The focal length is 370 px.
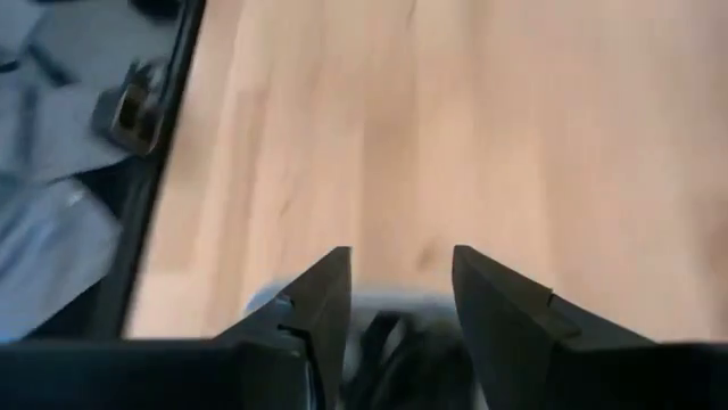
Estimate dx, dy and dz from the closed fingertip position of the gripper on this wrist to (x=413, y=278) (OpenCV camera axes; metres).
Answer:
(0.027, 0.038, 0.166)

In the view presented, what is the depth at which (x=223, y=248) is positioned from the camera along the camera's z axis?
0.31 m

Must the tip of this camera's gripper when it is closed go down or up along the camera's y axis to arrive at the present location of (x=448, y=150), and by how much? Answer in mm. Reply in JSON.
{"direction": "up", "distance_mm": 61}

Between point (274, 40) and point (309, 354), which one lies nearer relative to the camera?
point (309, 354)

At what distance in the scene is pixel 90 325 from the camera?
30.1cm

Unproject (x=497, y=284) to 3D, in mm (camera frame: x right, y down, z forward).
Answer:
(29, 17, 78)

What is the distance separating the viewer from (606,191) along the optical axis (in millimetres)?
275

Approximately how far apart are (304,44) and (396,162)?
0.16 m

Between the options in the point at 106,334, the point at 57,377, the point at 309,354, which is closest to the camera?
the point at 57,377

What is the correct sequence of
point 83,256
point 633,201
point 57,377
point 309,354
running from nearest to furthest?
point 57,377, point 309,354, point 633,201, point 83,256

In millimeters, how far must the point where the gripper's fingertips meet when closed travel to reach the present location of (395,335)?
152

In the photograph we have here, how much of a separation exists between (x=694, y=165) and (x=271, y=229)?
328 millimetres

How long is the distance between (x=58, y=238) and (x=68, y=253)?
25 millimetres

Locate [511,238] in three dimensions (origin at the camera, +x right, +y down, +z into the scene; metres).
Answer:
(0.110, 0.027, 0.274)

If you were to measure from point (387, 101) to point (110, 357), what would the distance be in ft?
1.05

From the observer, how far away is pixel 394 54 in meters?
0.35

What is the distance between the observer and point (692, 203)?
0.863 feet

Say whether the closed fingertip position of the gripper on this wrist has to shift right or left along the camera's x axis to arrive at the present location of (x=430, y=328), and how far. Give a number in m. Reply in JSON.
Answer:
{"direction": "right", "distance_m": 0.034}

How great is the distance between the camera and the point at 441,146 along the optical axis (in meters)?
0.31

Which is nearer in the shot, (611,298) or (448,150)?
(611,298)

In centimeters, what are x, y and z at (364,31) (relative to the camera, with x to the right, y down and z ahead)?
(0.1, -16.9, 36.5)

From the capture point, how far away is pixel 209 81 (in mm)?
375

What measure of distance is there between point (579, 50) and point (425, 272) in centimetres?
23.8

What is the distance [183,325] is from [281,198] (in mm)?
126

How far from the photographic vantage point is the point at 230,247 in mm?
306

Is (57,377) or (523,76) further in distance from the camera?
(523,76)

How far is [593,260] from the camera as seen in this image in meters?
0.26
